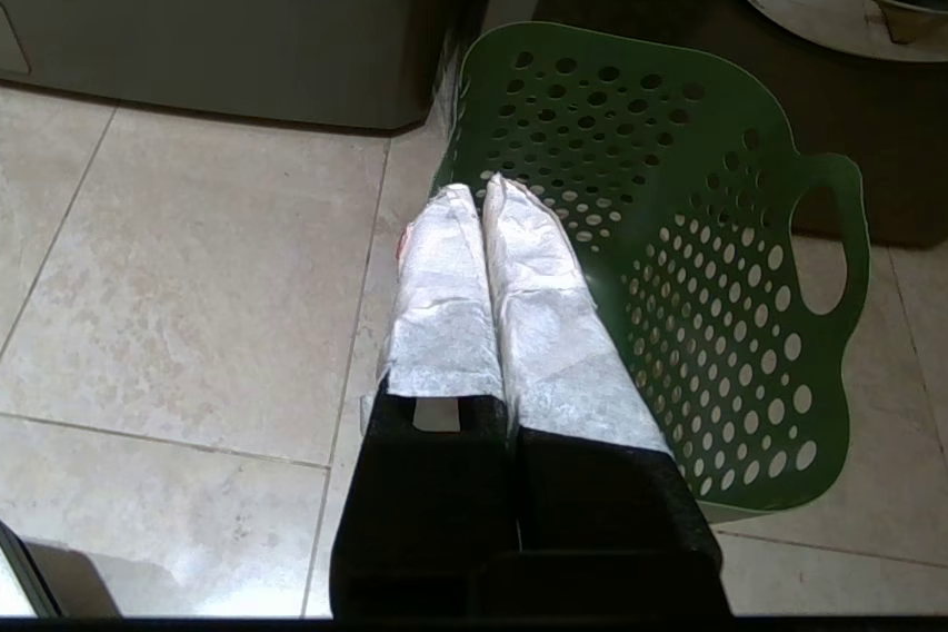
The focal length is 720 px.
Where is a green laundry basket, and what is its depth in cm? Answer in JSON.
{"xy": [632, 127], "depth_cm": 67.4}
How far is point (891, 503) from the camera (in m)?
0.74
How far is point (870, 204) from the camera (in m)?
0.85
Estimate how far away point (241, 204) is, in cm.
81.9
